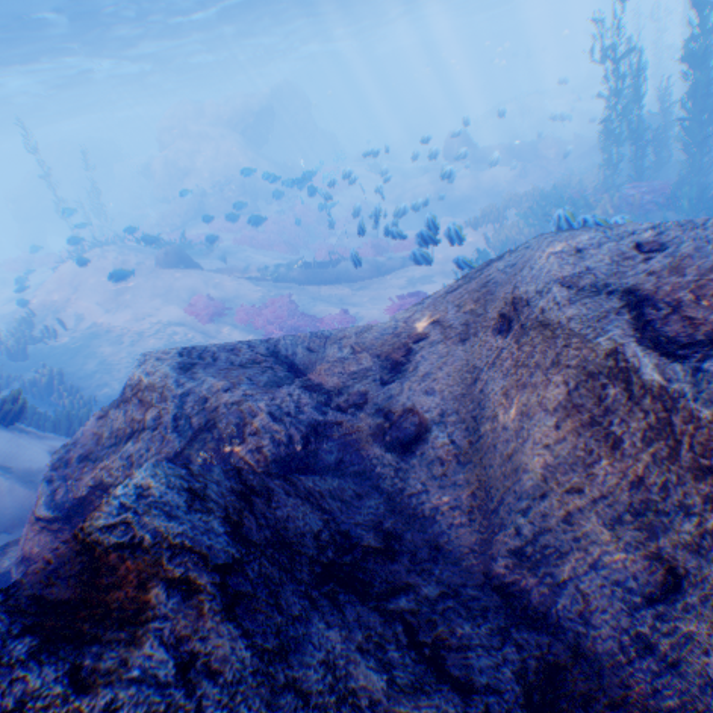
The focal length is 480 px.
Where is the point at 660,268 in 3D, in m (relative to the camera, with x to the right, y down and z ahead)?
(2.18, -0.65, 3.67)

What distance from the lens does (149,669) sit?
6.64ft

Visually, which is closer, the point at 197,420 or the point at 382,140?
the point at 197,420

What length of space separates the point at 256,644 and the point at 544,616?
1687mm

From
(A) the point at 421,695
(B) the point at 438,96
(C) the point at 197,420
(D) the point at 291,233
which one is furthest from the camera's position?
(B) the point at 438,96

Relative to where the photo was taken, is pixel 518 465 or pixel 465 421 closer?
pixel 518 465

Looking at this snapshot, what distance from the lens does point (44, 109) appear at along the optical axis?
40.6 m

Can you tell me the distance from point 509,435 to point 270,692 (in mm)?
2242

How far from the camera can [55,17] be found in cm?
2008

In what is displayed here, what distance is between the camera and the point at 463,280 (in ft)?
16.3

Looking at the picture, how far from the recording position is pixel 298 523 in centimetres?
301

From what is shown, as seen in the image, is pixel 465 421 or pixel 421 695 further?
pixel 465 421

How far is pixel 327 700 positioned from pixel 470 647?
2.84 ft

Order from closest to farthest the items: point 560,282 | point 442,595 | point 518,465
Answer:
point 442,595
point 518,465
point 560,282

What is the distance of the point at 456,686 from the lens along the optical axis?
2484mm

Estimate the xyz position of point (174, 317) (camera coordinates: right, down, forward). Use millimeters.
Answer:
(-6243, -1369, 16042)

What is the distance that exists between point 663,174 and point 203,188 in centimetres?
2358

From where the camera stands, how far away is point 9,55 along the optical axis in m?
23.3

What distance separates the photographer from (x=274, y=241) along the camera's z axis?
23651 mm

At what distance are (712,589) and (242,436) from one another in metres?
3.15

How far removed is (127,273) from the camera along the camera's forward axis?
14.1 meters

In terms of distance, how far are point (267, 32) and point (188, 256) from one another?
26308mm

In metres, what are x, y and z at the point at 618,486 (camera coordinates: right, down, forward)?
(1.59, 0.79, 3.15)
